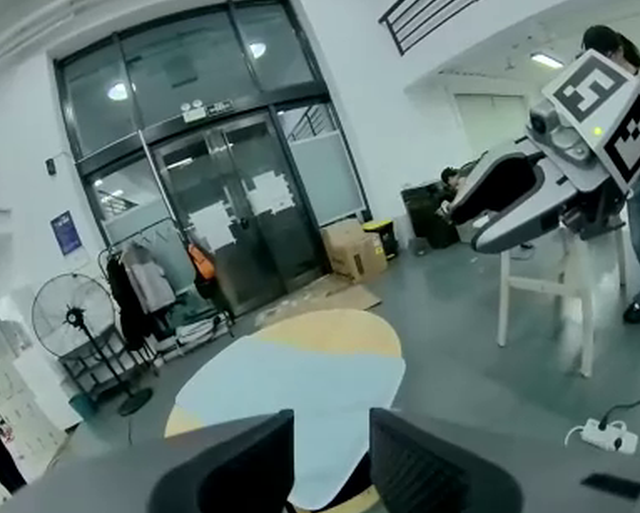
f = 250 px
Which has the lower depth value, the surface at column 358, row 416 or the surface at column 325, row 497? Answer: The surface at column 325, row 497.
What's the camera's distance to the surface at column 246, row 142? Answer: 3.14 m.
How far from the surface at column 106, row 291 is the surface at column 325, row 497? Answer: 3.12 m.
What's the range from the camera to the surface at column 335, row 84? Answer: 3.21 m.
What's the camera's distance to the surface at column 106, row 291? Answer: 2.29 m.
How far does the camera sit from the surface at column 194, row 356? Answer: 2.55 m.
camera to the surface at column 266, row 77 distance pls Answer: 3.20 m.
